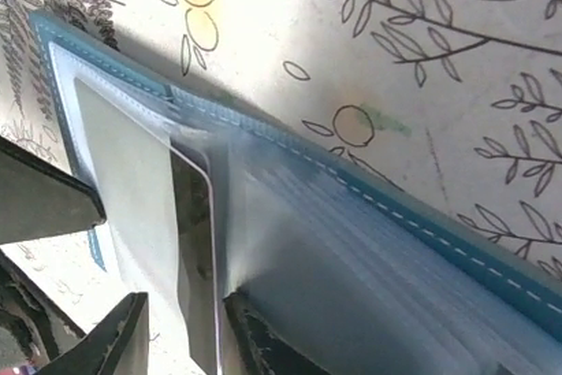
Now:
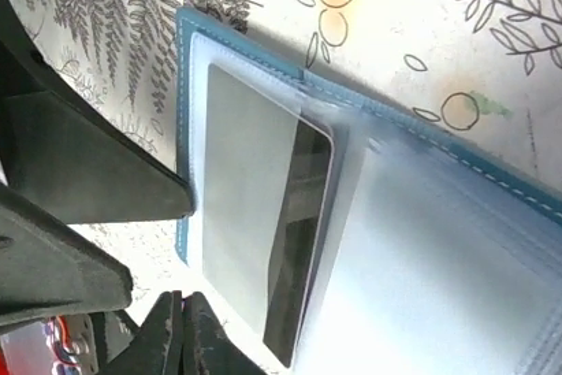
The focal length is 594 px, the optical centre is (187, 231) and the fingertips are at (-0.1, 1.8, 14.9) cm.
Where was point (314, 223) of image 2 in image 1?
[209, 254]
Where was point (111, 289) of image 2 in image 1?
[3, 347]
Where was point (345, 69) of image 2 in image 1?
[222, 77]
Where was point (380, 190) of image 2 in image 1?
[265, 225]
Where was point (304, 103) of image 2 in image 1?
[173, 130]
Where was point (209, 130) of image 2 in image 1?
[92, 146]
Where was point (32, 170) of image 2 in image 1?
out of view
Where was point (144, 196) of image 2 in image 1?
[46, 208]
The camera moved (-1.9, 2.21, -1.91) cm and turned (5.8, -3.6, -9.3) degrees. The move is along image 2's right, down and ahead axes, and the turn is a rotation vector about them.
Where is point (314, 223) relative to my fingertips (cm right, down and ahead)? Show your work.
Same point in image 1: (209, 254)
Lens distortion: small
Corrected for the turn = (209, 254) rotated by (-5.8, 3.6, 9.3) degrees = (238, 321)
Shift in y = 321 − 223 = 98 px
Pixels from centre = 321 − 231 = 90 px
Depth = (focal length × move down − pixels from centre × move ahead) ÷ shift = (594 × 2.21 − 90 × (-1.91)) ÷ 98 = (1312.74 − (-171.9)) ÷ 98 = 1484.64 ÷ 98 = 15.1 cm
Right of the camera = (x − centre x) × depth ÷ focal length = (314 − 187) × 15.1 ÷ 594 = 3.2 cm
Down from the camera = (y − centre y) × depth ÷ focal length = (223 − 231) × 15.1 ÷ 594 = -0.2 cm
From the fingertips = (right, down, depth) − fingertips = (3.2, -0.2, 15.1) − (-0.1, 1.8, 14.9) = (3.3, -2.0, 0.2) cm
Would closing now pinch that exact spot? no
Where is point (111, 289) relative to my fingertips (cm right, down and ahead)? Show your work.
Same point in image 1: (3, 347)
Lens distortion: small
Corrected for the turn = (3, 347) rotated by (-5.8, 3.6, 9.3) degrees = (18, 379)
Shift in x = 18 − 111 = -93 px
Pixels from centre = 18 − 187 = -169 px
Depth = (focal length × move right − pixels from centre × move ahead) ÷ shift = (594 × (-1.9) − (-169) × (-1.91)) ÷ (-93) = (-1128.6 − 322.79) ÷ (-93) = -1451.39 ÷ (-93) = 15.6 cm
Right of the camera = (x − centre x) × depth ÷ focal length = (111 − 187) × 15.6 ÷ 594 = -2.0 cm
Down from the camera = (y − centre y) × depth ÷ focal length = (289 − 231) × 15.6 ÷ 594 = 1.5 cm
From the fingertips = (right, down, depth) − fingertips = (-2.0, 1.5, 15.6) − (-0.1, 1.8, 14.9) = (-1.9, -0.3, 0.7) cm
Would closing now pinch that exact spot? maybe
